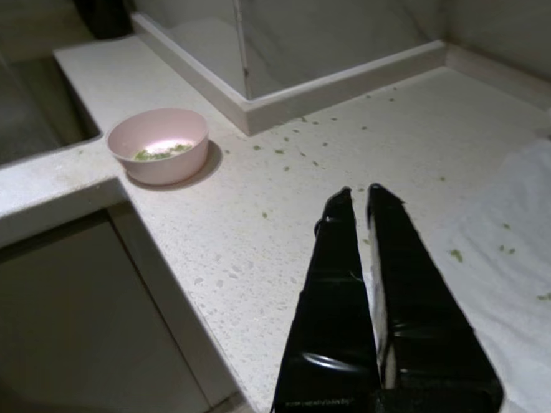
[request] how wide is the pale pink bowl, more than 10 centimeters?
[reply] Yep.
